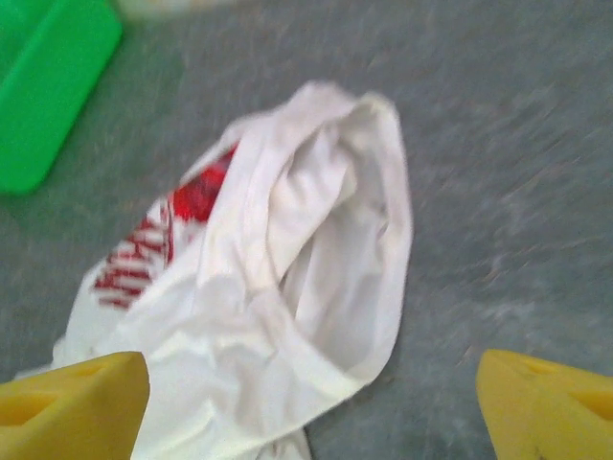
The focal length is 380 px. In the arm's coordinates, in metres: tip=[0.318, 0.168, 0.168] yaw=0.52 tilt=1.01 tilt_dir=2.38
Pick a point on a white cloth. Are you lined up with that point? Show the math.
White cloth: at (269, 321)
Where the gripper would land if lowered vertically: (419, 400)
Offset right in the image ≈ -0.082 m
Offset up in the image ≈ 0.047 m
Image right, in the arm's axes = (cos(yaw), sin(yaw)) = (cos(0.52), sin(0.52)) = (0.868, 0.497)
Image up, in the arm's axes = (-sin(yaw), cos(yaw)) = (-0.497, 0.868)
Move = offset right × image right + offset up × image up = -0.082 × (0.868, 0.497) + 0.047 × (-0.497, 0.868) = (-0.095, 0.000) m
New position = tip + move = (0.318, 0.168) + (-0.095, 0.000) = (0.223, 0.168) m
Length of the move = √((-0.095)² + 0.000²) = 0.095 m
Lined up (within 0.02 m)? 0.095 ≥ 0.02, so no
